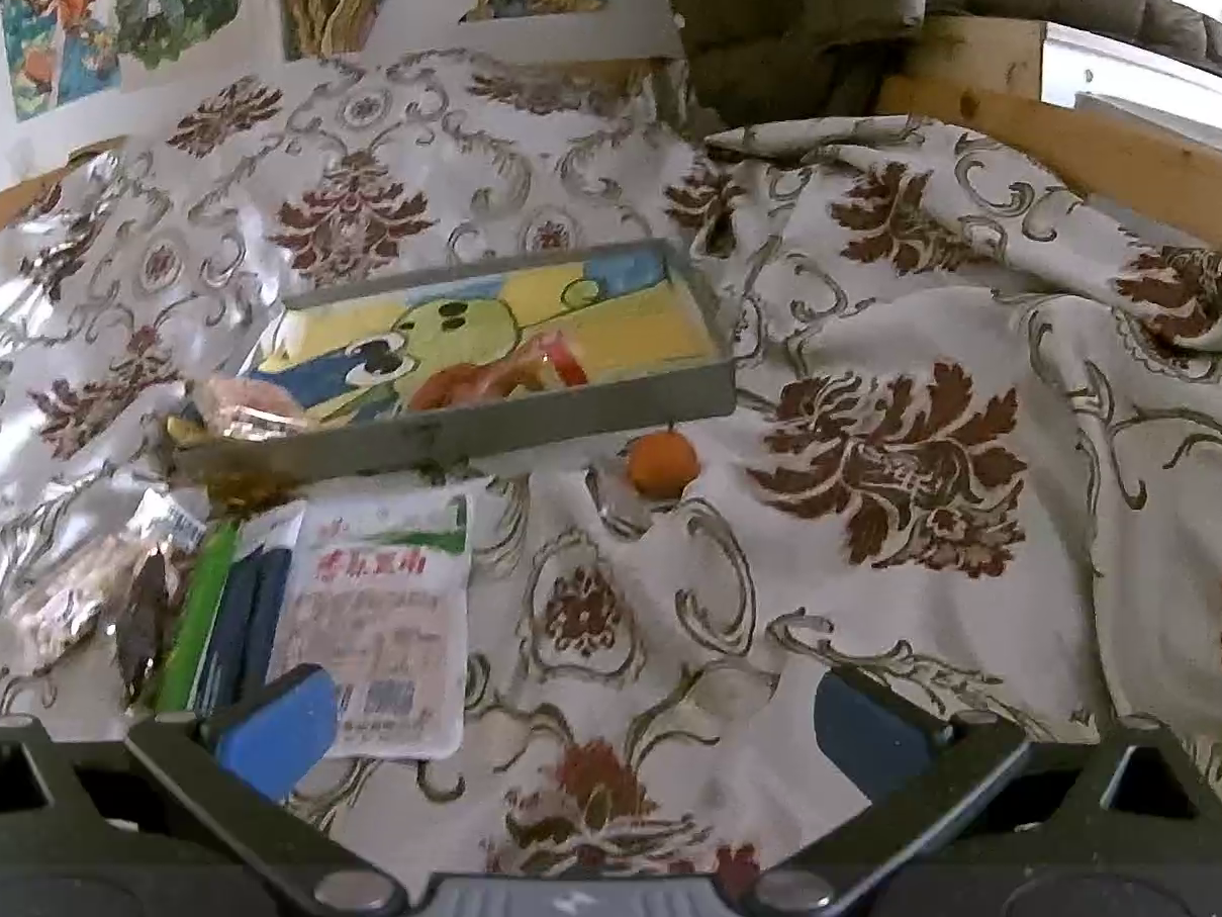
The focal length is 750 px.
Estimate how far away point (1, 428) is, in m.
0.46
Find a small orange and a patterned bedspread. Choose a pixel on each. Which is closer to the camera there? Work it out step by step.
Small orange: pixel (664, 461), depth: about 37.0 cm
Patterned bedspread: pixel (1046, 461), depth: about 30.5 cm
Depths: 30.5 < 37.0
Answer: patterned bedspread
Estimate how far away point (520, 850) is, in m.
0.22
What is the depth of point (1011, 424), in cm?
33.3
